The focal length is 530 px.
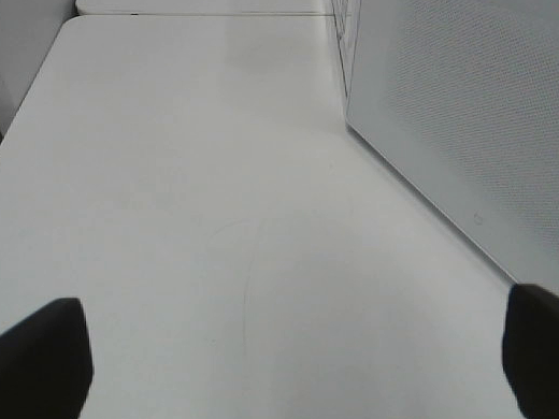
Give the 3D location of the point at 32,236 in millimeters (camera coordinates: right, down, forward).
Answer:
(-206, 23, 454)

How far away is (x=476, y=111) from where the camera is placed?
0.368 metres

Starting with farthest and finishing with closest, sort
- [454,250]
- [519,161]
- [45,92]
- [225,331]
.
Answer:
[45,92] > [454,250] > [225,331] > [519,161]

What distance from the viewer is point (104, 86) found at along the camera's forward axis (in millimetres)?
591

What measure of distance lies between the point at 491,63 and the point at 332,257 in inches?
7.55

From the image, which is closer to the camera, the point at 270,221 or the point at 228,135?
the point at 270,221

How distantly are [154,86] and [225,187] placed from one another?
17.8 centimetres

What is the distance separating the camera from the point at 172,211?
473mm

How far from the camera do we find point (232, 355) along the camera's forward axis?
0.385 m

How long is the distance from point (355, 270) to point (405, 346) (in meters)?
0.072

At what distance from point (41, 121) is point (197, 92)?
0.530 feet

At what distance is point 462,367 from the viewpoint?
37.8cm

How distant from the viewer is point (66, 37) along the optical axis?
0.655 m

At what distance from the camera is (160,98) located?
0.577m

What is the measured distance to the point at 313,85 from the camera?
0.593 meters

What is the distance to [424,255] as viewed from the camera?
44.1 cm

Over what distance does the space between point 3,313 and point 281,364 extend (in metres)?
0.210

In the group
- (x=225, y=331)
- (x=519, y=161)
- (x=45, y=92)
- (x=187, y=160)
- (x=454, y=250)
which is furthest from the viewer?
(x=45, y=92)

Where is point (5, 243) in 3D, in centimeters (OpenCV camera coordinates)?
(-22.6, 2.8, 45.0)

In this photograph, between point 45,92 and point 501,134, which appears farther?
point 45,92

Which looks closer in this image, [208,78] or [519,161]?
[519,161]

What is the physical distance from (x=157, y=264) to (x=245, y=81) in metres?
0.258

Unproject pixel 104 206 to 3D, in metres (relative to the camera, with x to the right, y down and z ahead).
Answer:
(-0.155, -0.003, 0.476)
